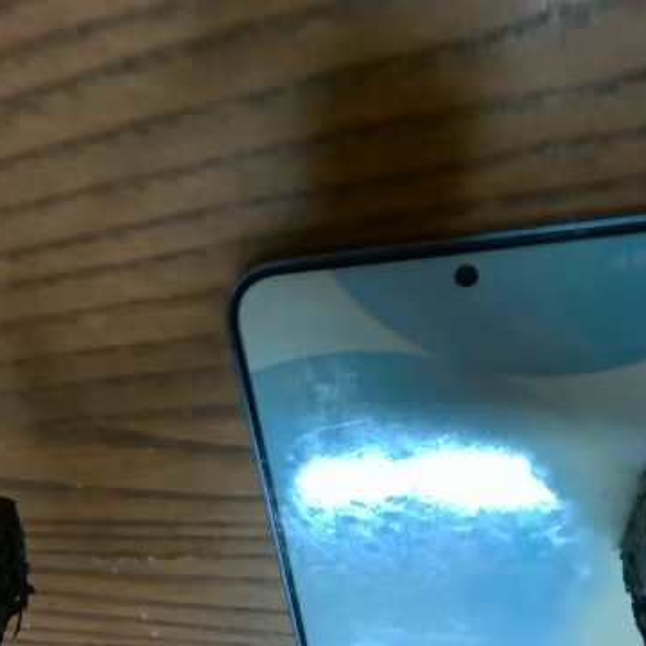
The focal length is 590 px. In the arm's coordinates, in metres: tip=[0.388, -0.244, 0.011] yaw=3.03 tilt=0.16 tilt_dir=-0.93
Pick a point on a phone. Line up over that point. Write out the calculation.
Phone: pixel (488, 370)
Where the gripper would land: (309, 491)
Error right in the picture ≈ 0.029 m
Error up in the picture ≈ 0.026 m
Picture right, in the arm's axes = (cos(yaw), sin(yaw)) = (cos(3.03), sin(3.03)) = (-0.994, 0.111)
Picture up, in the arm's axes = (-sin(yaw), cos(yaw)) = (-0.111, -0.994)
Move = error right × picture right + error up × picture up = 0.029 × (-0.994, 0.111) + 0.026 × (-0.111, -0.994) = (-0.032, -0.023) m
Goal = tip + move = (0.388, -0.244) + (-0.032, -0.023) = (0.356, -0.267) m
Distance to move = √((-0.032)² + (-0.023)²) = 0.039 m
Already lined up (within 0.02 m)? 0.039 ≥ 0.02, so no
